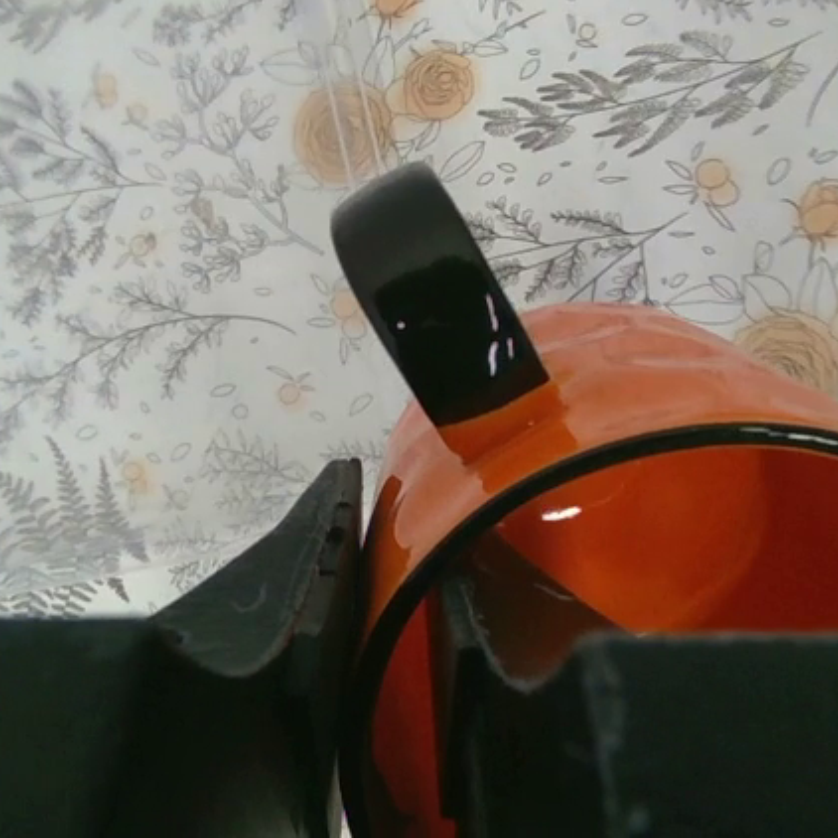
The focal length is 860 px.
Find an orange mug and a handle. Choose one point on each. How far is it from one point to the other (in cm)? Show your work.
Orange mug: at (648, 489), depth ≈ 17.5 cm
Handle: at (419, 277), depth ≈ 9.4 cm
Difference across the image ≈ 5.9 cm
Depth difference = 17.5 − 9.4 = 8.1 cm
Distance = √(difference across the image² + depth difference²) = √(5.9² + 8.1²) = 10.0 cm
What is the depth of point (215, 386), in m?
0.345
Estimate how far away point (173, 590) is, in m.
0.352
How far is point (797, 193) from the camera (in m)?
0.286
